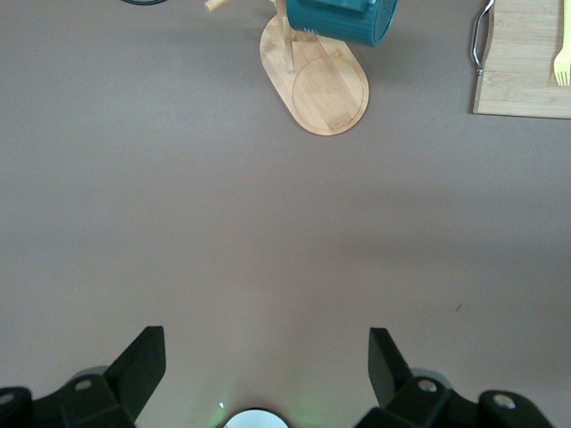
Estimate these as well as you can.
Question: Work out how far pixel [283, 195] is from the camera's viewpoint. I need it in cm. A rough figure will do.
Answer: Its depth is about 63 centimetres.

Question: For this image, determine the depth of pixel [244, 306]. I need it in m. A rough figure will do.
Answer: It's roughly 0.67 metres from the lens.

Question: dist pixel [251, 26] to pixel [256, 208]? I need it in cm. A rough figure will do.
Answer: It comes to 31 centimetres.

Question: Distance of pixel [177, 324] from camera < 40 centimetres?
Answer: No.

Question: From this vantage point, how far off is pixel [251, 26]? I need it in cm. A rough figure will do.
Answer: It's about 57 centimetres away.

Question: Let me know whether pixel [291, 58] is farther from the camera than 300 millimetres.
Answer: Yes.

